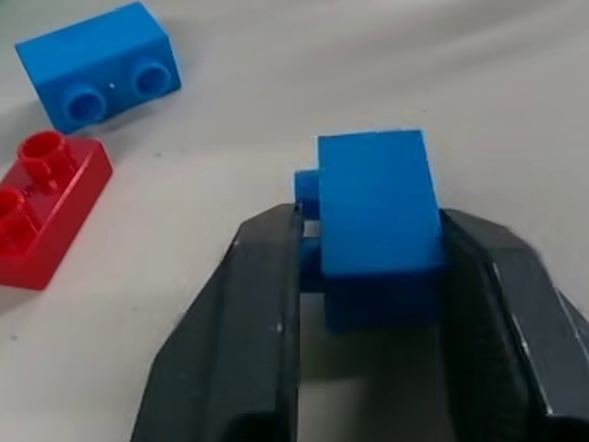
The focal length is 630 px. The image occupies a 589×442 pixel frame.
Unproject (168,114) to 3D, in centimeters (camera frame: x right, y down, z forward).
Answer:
(-3.0, -2.6, 15.1)

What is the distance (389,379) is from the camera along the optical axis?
9.6 centimetres

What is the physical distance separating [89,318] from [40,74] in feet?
0.20

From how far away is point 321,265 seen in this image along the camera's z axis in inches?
3.53

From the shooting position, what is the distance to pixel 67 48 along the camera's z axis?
0.482ft

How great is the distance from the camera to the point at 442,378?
9.4cm

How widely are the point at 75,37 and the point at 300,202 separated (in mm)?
80

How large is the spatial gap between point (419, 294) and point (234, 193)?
0.05 metres

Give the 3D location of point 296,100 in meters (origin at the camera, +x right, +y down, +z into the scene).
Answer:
(0.000, -0.029, 0.148)

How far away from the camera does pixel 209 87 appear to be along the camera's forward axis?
156 millimetres

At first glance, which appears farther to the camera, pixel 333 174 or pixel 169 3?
pixel 169 3

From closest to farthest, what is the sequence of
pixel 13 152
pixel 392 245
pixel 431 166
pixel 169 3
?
pixel 392 245 → pixel 431 166 → pixel 13 152 → pixel 169 3

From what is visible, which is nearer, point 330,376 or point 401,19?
point 330,376

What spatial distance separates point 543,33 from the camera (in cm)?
15.1

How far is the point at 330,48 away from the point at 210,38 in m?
0.04

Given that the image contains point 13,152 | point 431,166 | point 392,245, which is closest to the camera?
point 392,245

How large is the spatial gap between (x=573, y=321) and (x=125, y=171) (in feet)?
0.34

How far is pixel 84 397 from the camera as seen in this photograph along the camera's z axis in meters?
0.10

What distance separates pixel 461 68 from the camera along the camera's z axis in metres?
0.15

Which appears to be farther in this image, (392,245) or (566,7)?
(566,7)

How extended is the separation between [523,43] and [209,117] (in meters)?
0.08

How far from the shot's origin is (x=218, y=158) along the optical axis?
5.44 inches

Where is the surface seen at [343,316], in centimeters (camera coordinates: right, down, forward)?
(0.8, 1.5, 9.6)
